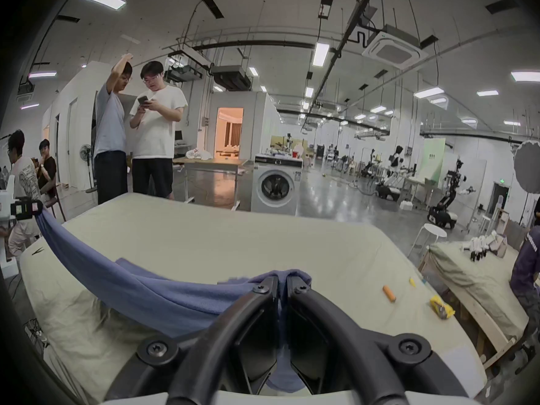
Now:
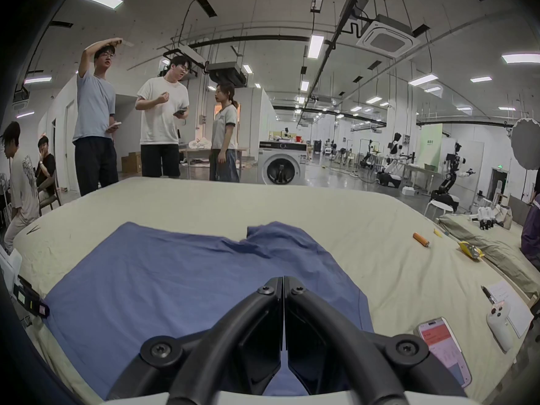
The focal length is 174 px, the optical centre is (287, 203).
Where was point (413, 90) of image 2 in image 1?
[419, 102]
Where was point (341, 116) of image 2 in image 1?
[345, 123]
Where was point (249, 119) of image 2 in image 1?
[252, 123]
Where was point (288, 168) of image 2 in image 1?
[283, 182]
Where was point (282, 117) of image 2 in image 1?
[287, 120]
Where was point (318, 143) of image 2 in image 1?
[321, 148]
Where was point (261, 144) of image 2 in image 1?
[257, 158]
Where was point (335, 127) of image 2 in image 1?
[339, 133]
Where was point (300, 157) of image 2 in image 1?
[294, 174]
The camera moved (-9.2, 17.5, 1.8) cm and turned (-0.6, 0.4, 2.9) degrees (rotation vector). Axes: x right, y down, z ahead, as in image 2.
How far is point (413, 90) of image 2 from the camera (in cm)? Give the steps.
In image 1: (419, 102)
Lens distortion: too large to triangulate
Depth by eye ≈ 480.7 cm
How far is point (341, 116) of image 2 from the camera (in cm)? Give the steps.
In image 1: (345, 123)
Lens distortion: too large to triangulate
Depth by eye ≈ 681.4 cm
